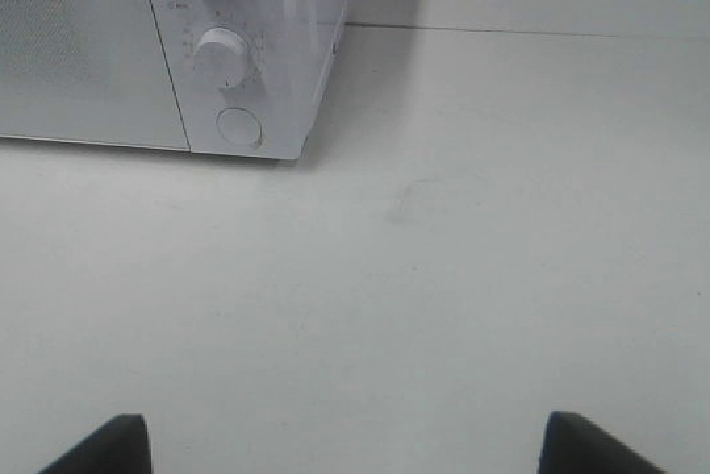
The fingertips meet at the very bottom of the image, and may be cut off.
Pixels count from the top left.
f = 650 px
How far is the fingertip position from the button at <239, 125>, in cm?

The gap is 43cm.

